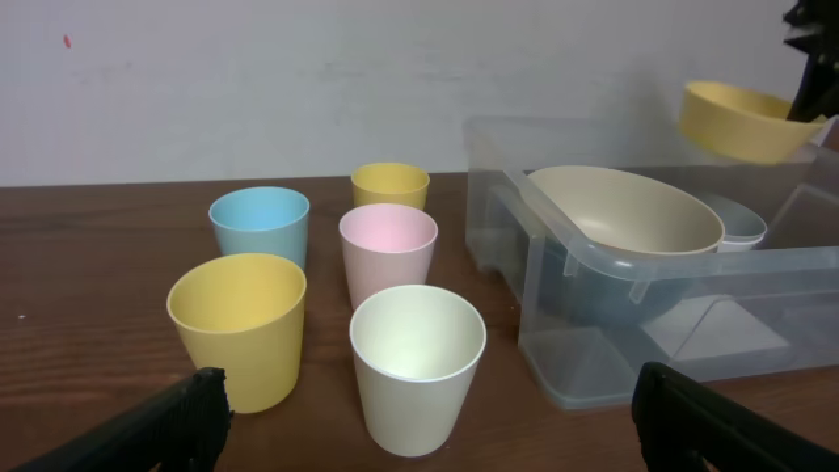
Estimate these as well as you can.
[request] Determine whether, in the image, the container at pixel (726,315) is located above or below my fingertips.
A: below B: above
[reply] B: above
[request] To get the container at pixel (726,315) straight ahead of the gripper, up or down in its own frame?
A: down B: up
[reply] A: down
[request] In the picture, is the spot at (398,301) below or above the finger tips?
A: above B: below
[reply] A: above
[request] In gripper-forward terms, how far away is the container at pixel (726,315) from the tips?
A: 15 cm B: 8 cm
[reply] A: 15 cm
